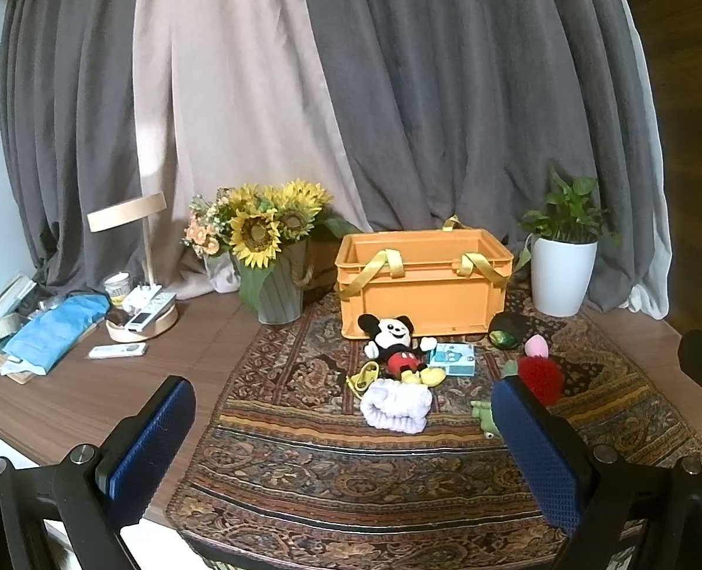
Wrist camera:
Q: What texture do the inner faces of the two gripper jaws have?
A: Blue, finely textured mesh-like surface
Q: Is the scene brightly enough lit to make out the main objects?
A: Yes, the lighting is bright enough for the main objects to be seen clearly.
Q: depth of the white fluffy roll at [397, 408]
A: 41.5cm
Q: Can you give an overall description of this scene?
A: A wooden surface is partly covered by an ornate cloth, with an orange crate and a Mickey Mouse plush among several small items on it. Sunflowers, a leafy potted plant and a small lamp stand around them, with long grey and beige curtains behind. Two dark gripper jaws reach in from the bottom of the view.
